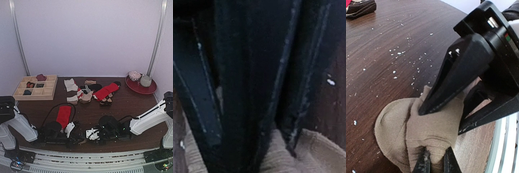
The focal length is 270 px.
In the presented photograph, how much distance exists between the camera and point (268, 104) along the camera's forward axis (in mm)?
67

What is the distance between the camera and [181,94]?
0.270 ft

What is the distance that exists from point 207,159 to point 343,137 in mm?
83

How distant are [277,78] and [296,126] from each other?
0.068 feet

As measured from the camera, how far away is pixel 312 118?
5.38 inches

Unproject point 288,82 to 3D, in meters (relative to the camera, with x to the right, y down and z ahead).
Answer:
(0.008, -0.001, 0.076)

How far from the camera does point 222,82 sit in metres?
0.065

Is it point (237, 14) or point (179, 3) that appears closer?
point (237, 14)

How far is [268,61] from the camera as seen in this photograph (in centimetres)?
6.2

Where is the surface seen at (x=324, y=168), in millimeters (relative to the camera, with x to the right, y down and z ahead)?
(28, 35, 111)

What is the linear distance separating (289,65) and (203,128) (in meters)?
0.031

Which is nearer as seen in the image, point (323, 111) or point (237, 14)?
point (237, 14)

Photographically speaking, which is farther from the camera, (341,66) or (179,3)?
(341,66)

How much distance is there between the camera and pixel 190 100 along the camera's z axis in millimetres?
80

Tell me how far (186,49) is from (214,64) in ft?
0.036

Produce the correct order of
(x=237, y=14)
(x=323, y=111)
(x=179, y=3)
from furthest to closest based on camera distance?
(x=323, y=111) > (x=179, y=3) > (x=237, y=14)

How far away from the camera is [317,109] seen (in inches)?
5.49

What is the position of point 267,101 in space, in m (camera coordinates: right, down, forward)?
(0.002, 0.004, 0.067)

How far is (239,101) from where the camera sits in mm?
64

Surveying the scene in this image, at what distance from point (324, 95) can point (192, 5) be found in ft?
0.302

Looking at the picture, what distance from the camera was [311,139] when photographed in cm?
11.6

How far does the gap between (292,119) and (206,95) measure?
0.090 ft

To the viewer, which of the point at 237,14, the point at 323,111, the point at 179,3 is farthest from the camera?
the point at 323,111
